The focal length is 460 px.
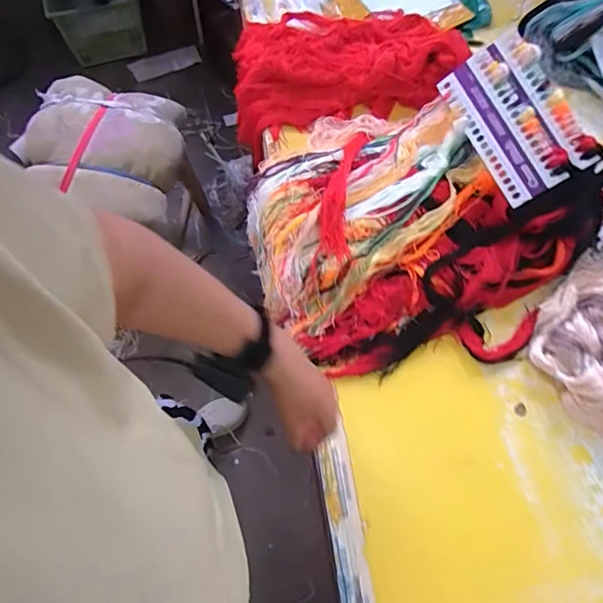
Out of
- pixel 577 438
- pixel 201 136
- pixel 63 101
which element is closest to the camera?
pixel 577 438

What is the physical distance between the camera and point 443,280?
705 millimetres

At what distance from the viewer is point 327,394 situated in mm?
534

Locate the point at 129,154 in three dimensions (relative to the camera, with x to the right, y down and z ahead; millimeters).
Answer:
(-381, -327, 1027)

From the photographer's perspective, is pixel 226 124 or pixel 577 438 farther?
pixel 226 124

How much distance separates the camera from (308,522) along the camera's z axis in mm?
1212

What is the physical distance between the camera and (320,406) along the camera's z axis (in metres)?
0.538

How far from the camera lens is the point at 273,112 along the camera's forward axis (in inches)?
32.31

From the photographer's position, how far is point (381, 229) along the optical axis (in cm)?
70.1

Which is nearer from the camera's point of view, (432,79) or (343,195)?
(343,195)

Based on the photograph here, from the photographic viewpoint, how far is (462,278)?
0.706 meters

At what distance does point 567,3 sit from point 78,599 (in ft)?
3.789

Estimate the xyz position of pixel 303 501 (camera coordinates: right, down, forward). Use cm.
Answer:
(0.5, 52.8, 122.2)

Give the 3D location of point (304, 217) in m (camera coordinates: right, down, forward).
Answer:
(0.005, -0.128, 0.700)

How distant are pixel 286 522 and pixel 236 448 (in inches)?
9.21

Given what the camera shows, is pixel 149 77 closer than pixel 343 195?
No

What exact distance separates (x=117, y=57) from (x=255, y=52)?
40.60 inches

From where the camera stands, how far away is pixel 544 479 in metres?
0.659

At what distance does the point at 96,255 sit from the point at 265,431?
3.692ft

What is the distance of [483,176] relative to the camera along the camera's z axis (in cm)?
75.2

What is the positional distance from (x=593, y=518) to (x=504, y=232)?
1.382 feet

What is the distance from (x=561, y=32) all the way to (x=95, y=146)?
991 mm

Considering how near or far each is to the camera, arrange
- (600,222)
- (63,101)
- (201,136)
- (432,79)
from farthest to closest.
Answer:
(201,136), (63,101), (432,79), (600,222)
